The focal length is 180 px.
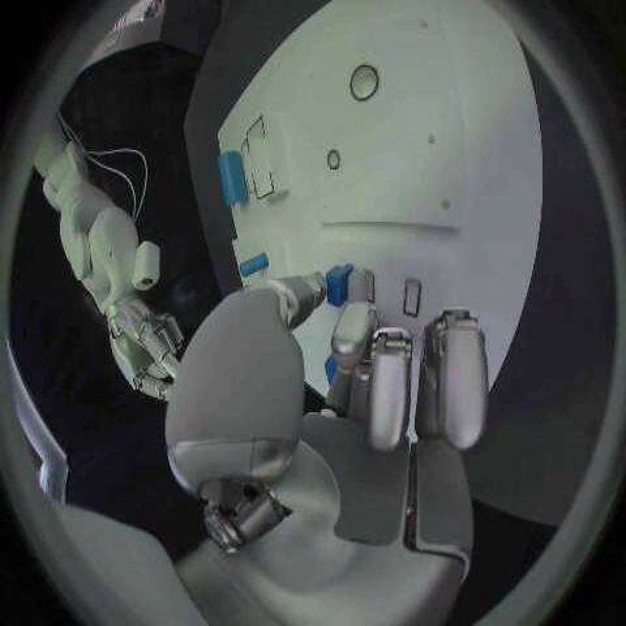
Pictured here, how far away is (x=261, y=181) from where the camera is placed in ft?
0.501

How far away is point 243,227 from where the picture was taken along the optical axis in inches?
9.32

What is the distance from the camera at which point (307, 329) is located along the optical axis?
0.216m

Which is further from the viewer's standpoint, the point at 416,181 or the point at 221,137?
the point at 221,137

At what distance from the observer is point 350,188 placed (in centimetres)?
11.5

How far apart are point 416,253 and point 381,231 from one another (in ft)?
0.090

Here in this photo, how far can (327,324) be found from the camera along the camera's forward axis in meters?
0.186

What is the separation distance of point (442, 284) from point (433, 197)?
0.045m

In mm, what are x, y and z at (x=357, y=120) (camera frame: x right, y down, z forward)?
(29, -105, 92)

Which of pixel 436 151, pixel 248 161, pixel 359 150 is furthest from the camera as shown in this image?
pixel 248 161

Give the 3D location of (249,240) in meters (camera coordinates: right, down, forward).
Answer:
(-0.093, -0.082, 0.234)

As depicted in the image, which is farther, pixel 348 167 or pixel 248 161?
pixel 248 161

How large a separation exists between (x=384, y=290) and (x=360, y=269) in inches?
0.88

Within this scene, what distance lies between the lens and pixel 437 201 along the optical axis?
0.269 feet

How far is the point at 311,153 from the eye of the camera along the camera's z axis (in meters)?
0.125

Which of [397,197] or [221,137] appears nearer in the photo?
[397,197]

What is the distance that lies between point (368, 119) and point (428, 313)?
0.114 meters

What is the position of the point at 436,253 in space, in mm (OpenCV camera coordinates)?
(77, -30, 96)

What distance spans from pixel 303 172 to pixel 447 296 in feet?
0.456

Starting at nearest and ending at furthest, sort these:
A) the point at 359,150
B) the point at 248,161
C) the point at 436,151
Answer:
1. the point at 436,151
2. the point at 359,150
3. the point at 248,161

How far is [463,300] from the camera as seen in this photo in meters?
0.092

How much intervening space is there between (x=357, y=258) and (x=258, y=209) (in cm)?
14.0

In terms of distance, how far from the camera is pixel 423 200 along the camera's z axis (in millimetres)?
87
